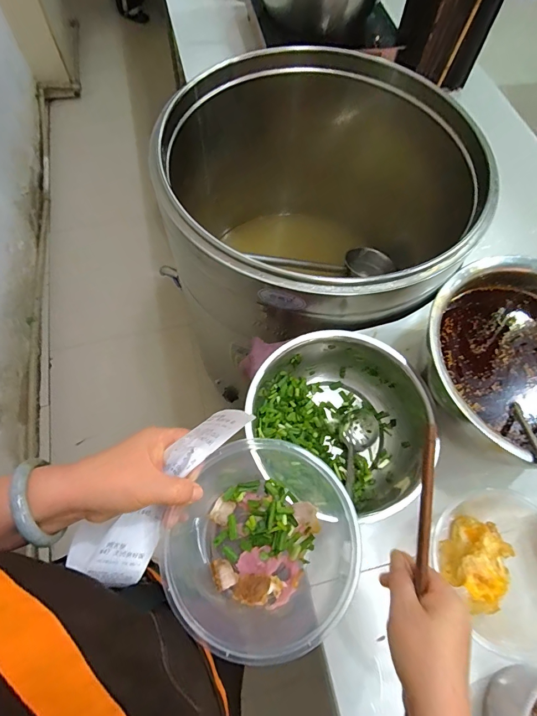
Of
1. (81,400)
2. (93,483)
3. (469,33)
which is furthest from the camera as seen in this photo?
(81,400)

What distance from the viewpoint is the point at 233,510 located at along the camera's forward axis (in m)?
0.417

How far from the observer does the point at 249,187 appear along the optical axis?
1027mm

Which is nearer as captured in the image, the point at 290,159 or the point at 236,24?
the point at 290,159

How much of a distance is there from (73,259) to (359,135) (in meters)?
1.383

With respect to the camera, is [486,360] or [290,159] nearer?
[486,360]

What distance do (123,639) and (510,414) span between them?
19.97 inches

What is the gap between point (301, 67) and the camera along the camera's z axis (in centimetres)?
85.6

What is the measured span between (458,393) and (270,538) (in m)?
0.318

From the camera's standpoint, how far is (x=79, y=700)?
0.634 ft

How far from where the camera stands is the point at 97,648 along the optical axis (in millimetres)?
226

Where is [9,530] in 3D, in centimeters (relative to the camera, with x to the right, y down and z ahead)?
(-20.4, 13.6, 29.7)

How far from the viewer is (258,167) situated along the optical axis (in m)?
0.995

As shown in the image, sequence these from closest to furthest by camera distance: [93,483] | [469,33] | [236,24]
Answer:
1. [93,483]
2. [469,33]
3. [236,24]

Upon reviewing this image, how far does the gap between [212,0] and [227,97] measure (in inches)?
23.96

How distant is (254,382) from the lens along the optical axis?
0.524m

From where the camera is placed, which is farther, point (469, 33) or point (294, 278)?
point (469, 33)

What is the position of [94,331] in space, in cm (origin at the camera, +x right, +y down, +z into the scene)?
(-71.1, -10.7, 153.8)

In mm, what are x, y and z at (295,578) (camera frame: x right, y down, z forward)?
(28, 231, 394)

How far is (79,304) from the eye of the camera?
1.609 metres

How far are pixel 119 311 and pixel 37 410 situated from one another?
48.8cm

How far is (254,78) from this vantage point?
849 mm

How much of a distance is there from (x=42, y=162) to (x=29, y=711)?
2.331m
